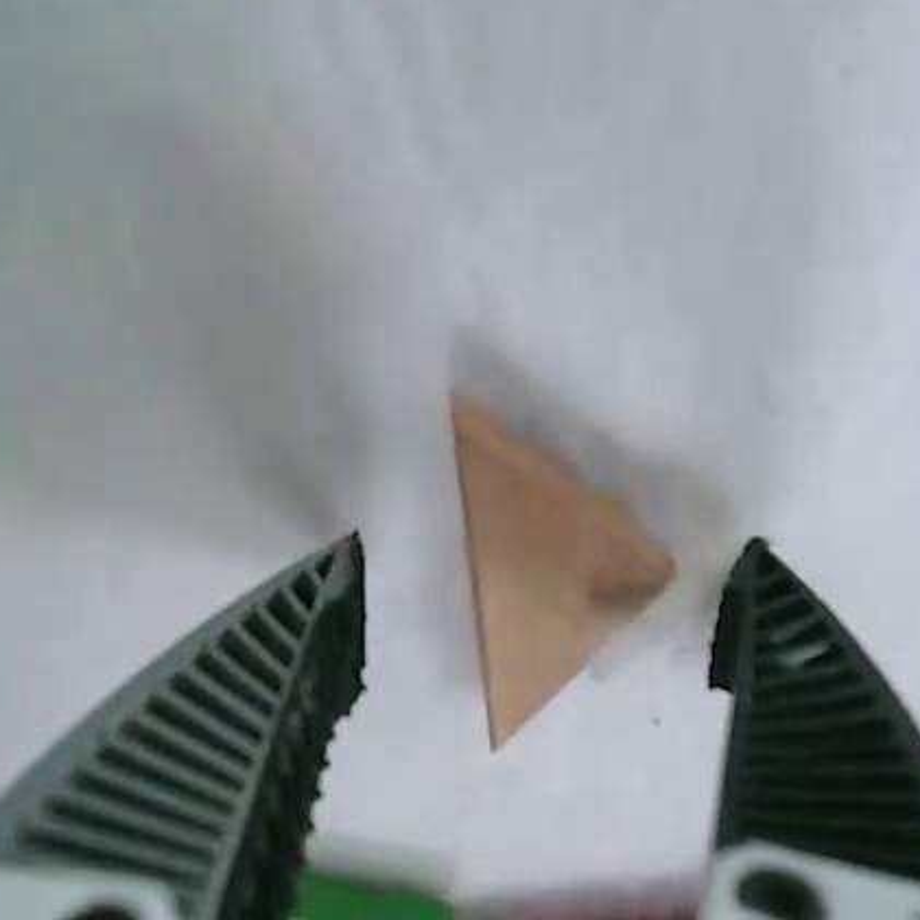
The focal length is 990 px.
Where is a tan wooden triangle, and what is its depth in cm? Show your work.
Pixel: (540, 595)
Edge pixels: (471, 572), (664, 548)
Apparent size = √((664 - 471)² + (572 - 548)²) = 194 px
Actual size ≈ 2.6 cm
Distance = focal length × actual size / apparent size = 990 × 2.6 / 194 = 13.3 cm
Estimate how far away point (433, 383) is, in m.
0.124
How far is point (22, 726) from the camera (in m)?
0.143
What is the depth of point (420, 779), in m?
0.147
